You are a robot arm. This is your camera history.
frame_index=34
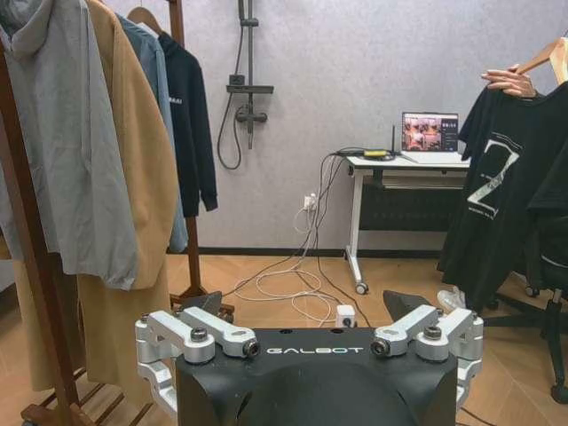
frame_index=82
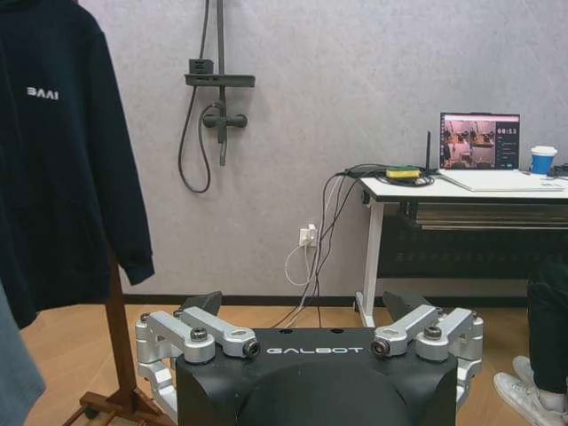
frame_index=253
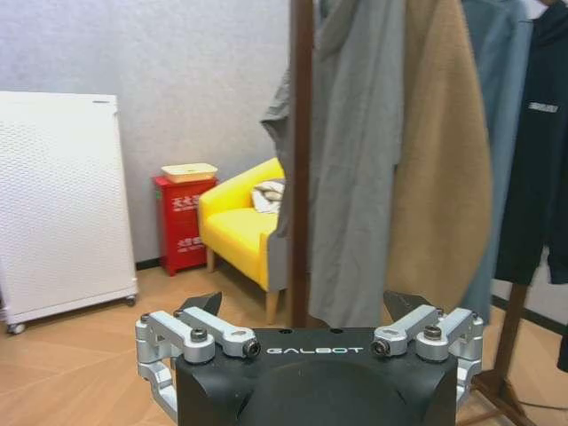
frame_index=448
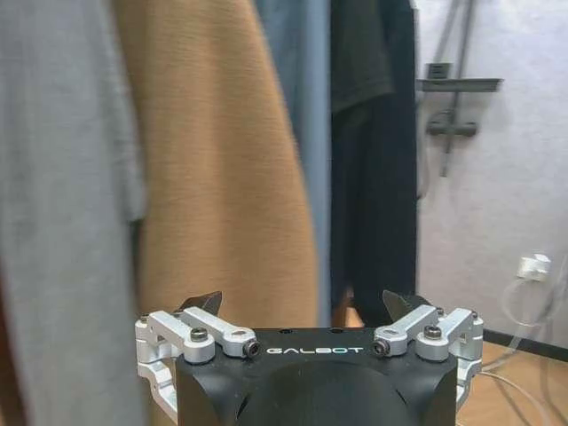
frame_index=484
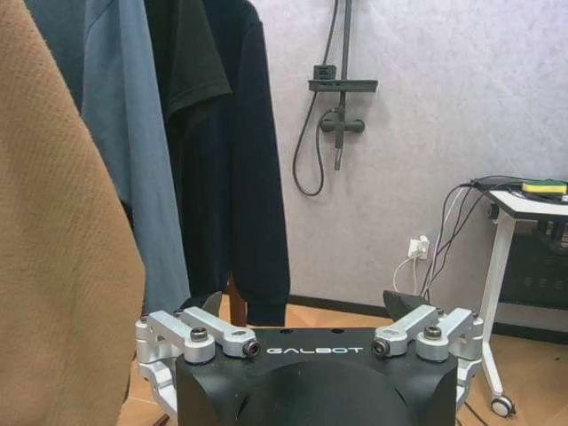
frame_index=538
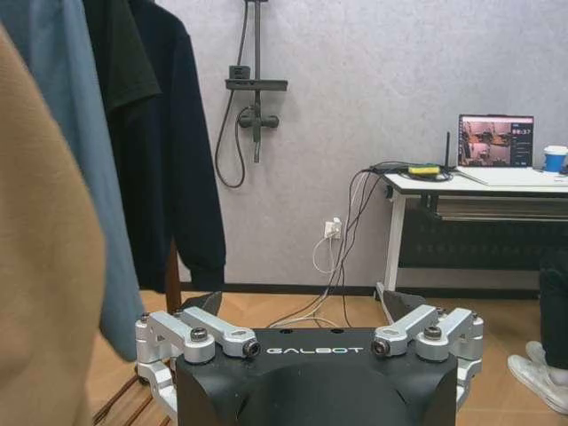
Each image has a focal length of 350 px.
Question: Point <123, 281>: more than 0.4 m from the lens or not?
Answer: Yes

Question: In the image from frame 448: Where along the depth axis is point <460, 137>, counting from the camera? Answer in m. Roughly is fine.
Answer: 1.4

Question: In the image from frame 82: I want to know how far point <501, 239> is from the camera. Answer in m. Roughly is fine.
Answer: 1.5

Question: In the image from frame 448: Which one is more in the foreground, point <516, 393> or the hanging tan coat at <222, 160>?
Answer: hanging tan coat at <222, 160>

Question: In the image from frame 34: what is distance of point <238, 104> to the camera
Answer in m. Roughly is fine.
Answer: 2.1

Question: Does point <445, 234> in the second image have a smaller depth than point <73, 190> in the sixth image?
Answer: No

